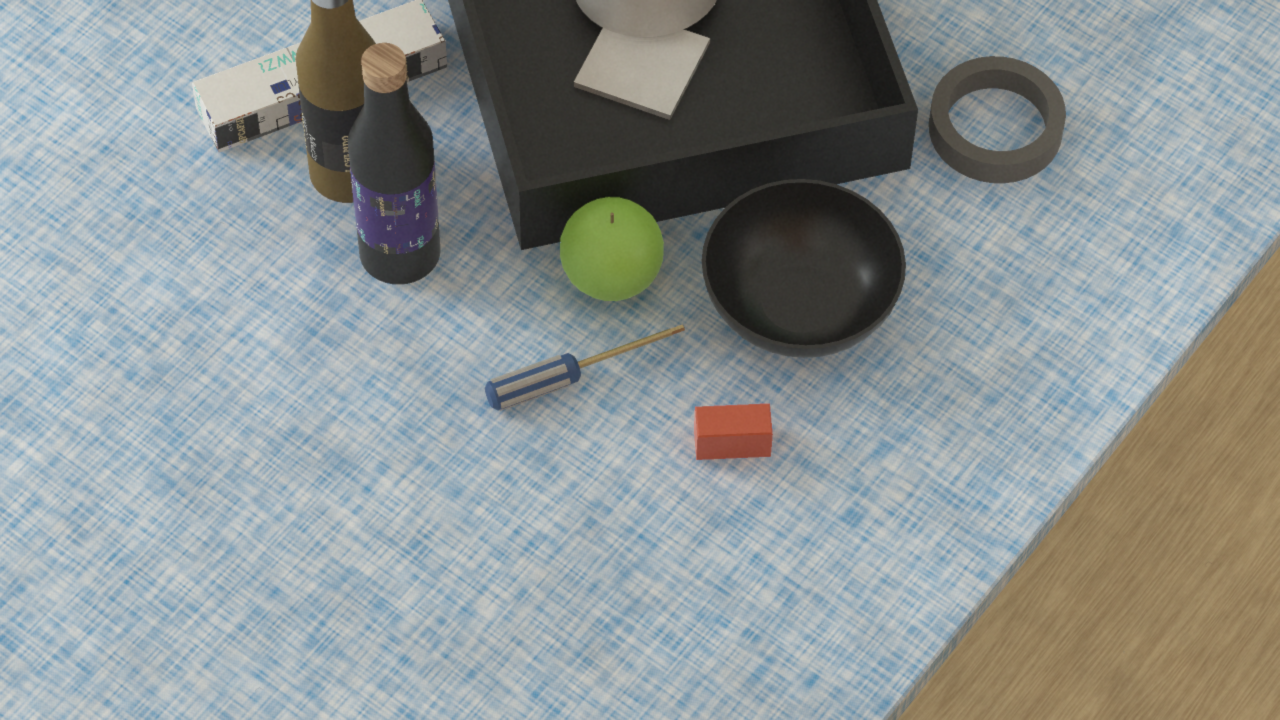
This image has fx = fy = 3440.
The direct distance between the point at <952, 246> and the tile at pixel <642, 69> works out to 0.28 m.
The estimated distance from the bowl at pixel <803, 267> to the block at pixel <733, 431> is 0.17 m.
In camera coordinates, the block at pixel <733, 431> has a depth of 2.41 m.
Measured from the camera, the tile at pixel <642, 69> is 2.61 m away.
The distance between the lens and the point at <952, 246> is 2.54 m.
